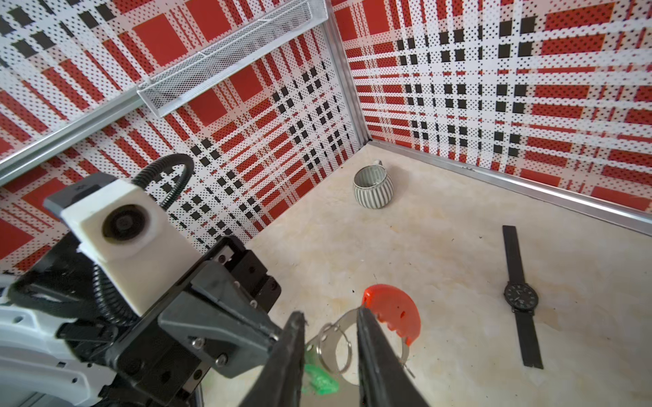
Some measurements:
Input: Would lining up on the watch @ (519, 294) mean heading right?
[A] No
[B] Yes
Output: [B]
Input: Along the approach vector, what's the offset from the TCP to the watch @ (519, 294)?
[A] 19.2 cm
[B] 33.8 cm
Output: [A]
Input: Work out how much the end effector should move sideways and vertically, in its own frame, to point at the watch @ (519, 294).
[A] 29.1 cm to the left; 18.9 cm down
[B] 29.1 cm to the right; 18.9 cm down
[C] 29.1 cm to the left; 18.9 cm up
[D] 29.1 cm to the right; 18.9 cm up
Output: [B]
